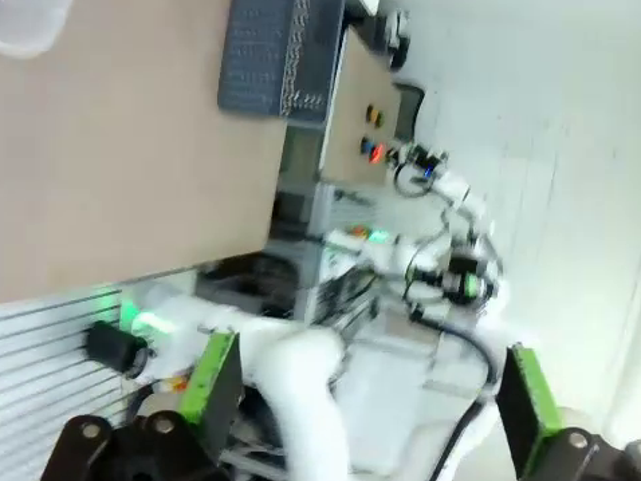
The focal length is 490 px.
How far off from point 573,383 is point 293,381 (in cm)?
337.7

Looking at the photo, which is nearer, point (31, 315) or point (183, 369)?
point (31, 315)

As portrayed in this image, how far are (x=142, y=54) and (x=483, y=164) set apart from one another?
10.695 ft

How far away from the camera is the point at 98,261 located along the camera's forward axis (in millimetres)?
619

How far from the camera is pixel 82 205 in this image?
57.1cm

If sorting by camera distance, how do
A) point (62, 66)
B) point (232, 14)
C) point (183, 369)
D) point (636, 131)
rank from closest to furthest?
point (62, 66), point (232, 14), point (183, 369), point (636, 131)

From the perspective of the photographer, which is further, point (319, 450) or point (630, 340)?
point (630, 340)

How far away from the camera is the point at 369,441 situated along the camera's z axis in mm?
1917

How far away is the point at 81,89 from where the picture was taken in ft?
1.703

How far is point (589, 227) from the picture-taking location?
3266 millimetres

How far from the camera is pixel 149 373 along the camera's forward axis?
94.5 centimetres

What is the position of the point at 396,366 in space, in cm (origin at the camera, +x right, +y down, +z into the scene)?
(32.1, 54.2, 202.1)

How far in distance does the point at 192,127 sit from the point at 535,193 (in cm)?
319.2

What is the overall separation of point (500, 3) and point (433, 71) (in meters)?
0.791

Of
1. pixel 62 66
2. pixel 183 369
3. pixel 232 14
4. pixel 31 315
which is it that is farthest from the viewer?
pixel 183 369

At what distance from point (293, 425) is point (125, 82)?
0.621m

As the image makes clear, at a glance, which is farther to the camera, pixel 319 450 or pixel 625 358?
pixel 625 358

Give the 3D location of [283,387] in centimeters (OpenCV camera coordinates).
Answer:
(-6.6, 25.6, 81.9)

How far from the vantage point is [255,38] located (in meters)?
0.752

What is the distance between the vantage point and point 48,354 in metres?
0.723

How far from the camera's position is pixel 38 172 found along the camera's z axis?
0.490m

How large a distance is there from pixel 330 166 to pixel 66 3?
5.400ft

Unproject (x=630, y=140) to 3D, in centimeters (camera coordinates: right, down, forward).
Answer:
(233.1, -75.2, 308.6)
